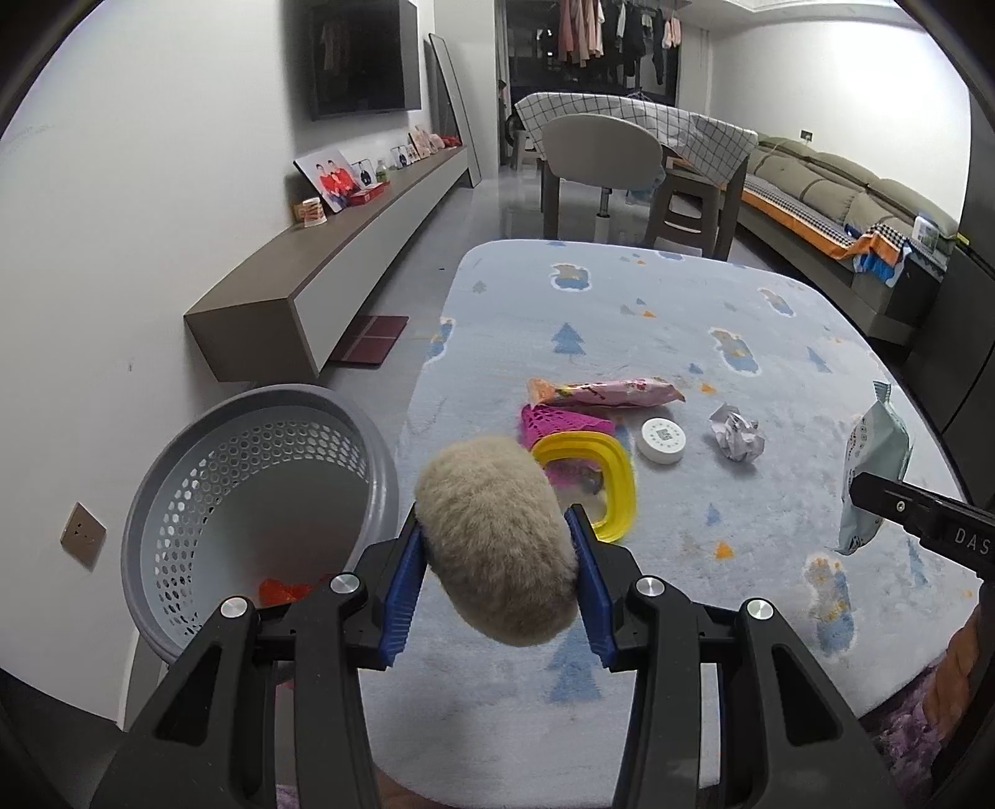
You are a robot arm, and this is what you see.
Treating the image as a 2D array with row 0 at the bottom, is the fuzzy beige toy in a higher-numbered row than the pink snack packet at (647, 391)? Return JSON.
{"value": "no"}
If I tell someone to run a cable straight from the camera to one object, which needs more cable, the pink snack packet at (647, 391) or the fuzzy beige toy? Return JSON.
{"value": "the pink snack packet"}
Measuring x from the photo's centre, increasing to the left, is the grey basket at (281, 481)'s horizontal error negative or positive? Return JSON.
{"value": "positive"}
